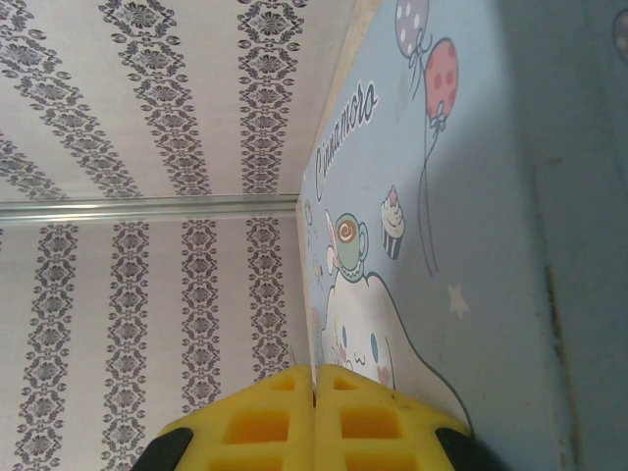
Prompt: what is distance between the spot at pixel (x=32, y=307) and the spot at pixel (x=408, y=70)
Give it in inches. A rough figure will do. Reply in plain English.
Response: Measured in 3D, the distance from the spot at pixel (x=32, y=307) to the spot at pixel (x=408, y=70) is 34 inches.

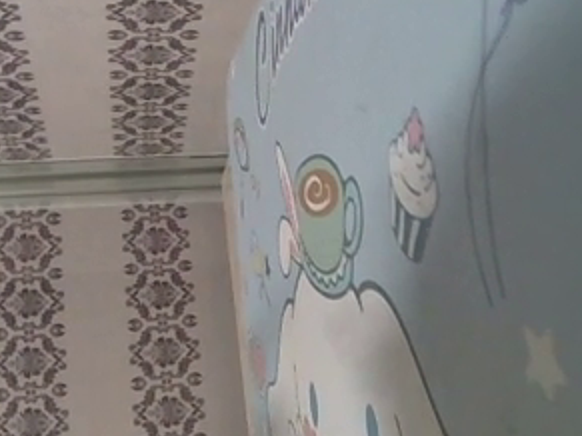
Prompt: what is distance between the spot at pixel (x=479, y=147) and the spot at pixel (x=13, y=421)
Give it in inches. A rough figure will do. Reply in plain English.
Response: Measured in 3D, the distance from the spot at pixel (x=479, y=147) to the spot at pixel (x=13, y=421) is 30 inches.

